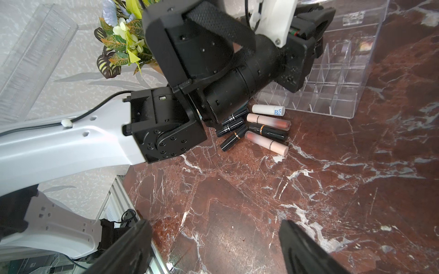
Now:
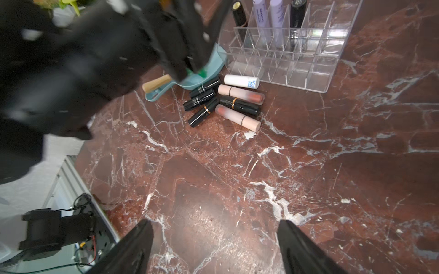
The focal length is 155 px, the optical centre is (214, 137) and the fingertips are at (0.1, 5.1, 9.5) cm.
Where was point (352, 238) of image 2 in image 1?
[398, 271]
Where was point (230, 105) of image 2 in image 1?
[258, 131]
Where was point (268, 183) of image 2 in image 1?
[299, 206]
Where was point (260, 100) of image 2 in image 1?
[287, 126]
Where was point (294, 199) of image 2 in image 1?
[327, 224]
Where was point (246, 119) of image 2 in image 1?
[274, 143]
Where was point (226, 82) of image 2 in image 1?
[254, 111]
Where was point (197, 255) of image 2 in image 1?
out of view
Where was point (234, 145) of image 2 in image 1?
[263, 168]
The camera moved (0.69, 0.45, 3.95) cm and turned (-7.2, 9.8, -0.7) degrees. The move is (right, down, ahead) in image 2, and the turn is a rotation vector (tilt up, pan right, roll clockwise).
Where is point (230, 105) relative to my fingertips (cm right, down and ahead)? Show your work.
In image 1: (258, 131)
Lens distortion: small
With the camera's turn undone = (258, 131) rotated by (7.2, -9.8, 0.7) degrees = (231, 112)
Shift in y = 112 - 105 = 7 px, too small to triangulate
Depth ≈ 29.4 cm
Right of the camera ≈ 3.1 cm
Down from the camera ≈ -5.8 cm
From the fingertips = (right, down, depth) - fingertips = (3.1, -5.8, 29.4) - (0.1, 5.1, 9.5) = (3.0, -10.9, 19.9) cm
Between the fingers? no
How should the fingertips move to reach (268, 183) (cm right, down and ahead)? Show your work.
In image 1: (299, 206)
Lens distortion: small
With the camera's turn undone = (299, 206) rotated by (7.2, -9.8, 0.7) degrees = (264, 181)
Shift in x = 264 - 268 = -4 px, too small to triangulate
Depth ≈ 25.0 cm
Right of the camera ≈ 8.8 cm
Down from the camera ≈ 7.0 cm
From the fingertips = (right, down, depth) - fingertips = (8.8, 7.0, 25.0) - (0.1, 5.1, 9.5) = (8.7, 1.9, 15.5) cm
Between the fingers? no
